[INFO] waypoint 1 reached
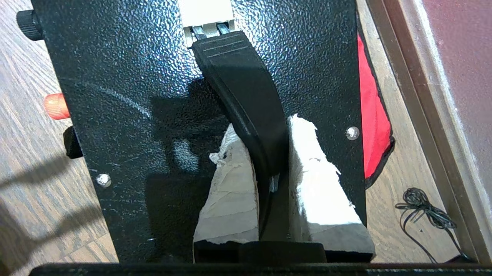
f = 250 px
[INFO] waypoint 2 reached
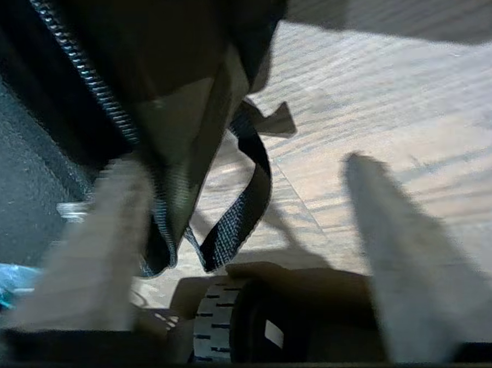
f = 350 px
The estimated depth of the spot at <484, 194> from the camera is 29.3cm.
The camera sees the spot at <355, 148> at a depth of 27.9cm.
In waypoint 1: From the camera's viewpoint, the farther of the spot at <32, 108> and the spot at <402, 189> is the spot at <402, 189>.
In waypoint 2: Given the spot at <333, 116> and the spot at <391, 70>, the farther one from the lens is the spot at <333, 116>.
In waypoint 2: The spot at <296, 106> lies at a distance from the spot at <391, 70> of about 6.6cm.
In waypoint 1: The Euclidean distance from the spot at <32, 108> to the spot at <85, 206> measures 17.4cm.
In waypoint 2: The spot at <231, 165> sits 32.6cm from the camera.
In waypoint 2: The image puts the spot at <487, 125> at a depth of 24.0cm.
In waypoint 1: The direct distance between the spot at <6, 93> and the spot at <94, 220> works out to 23.7cm.
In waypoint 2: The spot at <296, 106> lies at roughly 25.8cm from the camera.
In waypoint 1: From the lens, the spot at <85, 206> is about 39.9cm away.
